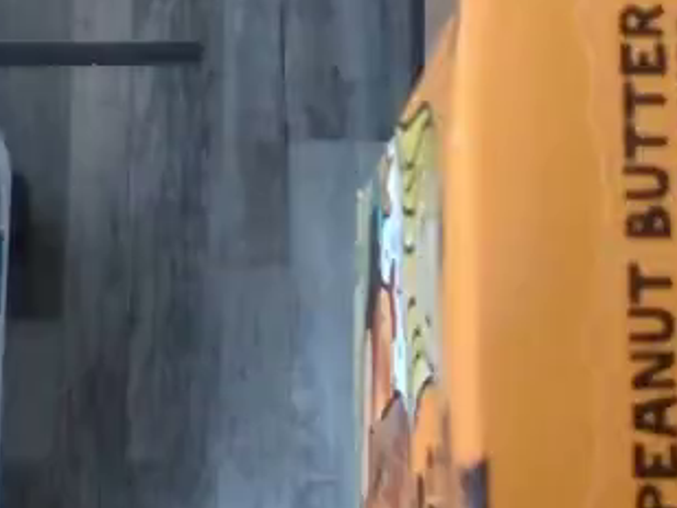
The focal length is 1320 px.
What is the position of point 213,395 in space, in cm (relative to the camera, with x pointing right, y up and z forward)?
(-9.6, -10.8, 102.1)

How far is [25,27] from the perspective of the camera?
1.054 meters

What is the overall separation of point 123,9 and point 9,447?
0.353 metres

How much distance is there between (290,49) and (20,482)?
394mm

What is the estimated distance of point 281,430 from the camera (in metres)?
1.020

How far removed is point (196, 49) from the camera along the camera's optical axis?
105.8cm

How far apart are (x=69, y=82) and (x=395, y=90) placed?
26.0cm

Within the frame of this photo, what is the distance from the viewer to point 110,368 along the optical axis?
1020 millimetres

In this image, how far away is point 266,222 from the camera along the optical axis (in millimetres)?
1042

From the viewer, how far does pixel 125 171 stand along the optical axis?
1.041 m

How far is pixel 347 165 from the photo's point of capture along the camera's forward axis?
41.42 inches

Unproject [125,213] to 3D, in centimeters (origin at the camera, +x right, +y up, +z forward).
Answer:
(-16.6, 3.2, 103.7)

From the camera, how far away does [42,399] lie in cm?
101.5

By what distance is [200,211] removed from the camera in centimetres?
104.0

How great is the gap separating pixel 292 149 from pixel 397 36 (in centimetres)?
12.9

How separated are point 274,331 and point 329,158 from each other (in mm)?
145

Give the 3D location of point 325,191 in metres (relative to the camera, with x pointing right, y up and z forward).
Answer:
(-0.011, 0.050, 1.048)

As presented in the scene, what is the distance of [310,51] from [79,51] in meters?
0.183
